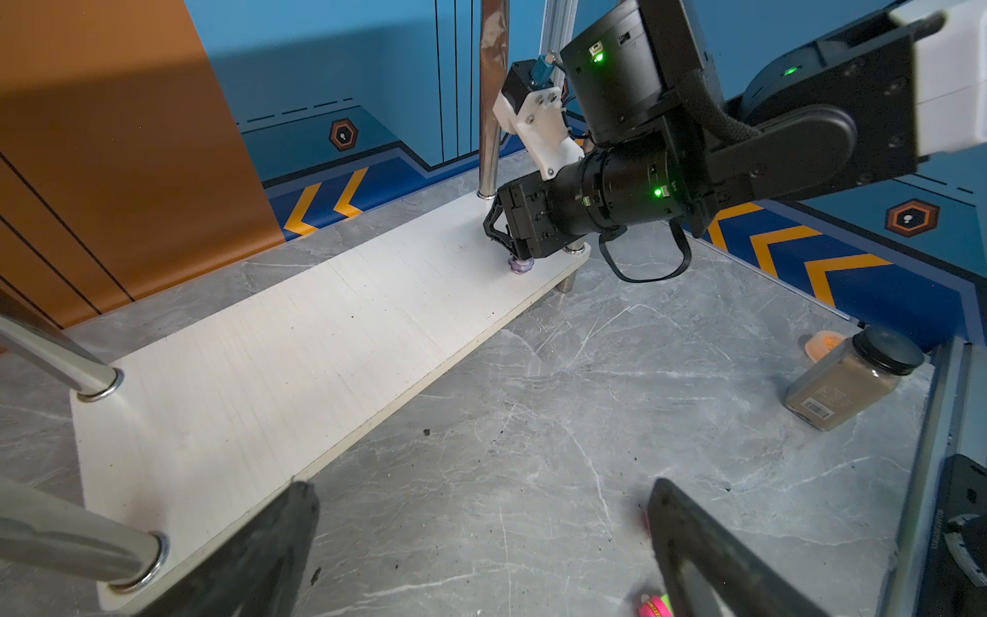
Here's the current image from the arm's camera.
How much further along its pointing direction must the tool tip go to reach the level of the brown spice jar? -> The fingertips would draw level with the brown spice jar after a forward move of 19.0 cm.
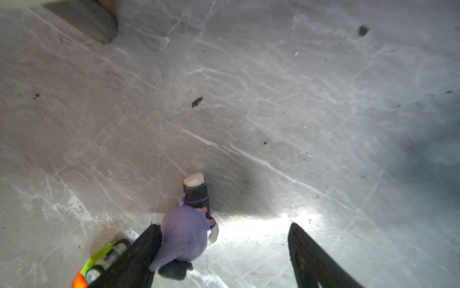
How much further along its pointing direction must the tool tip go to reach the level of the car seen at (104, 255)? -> The fingertips would draw level with the car seen at (104, 255) after a forward move of 1.3 cm.
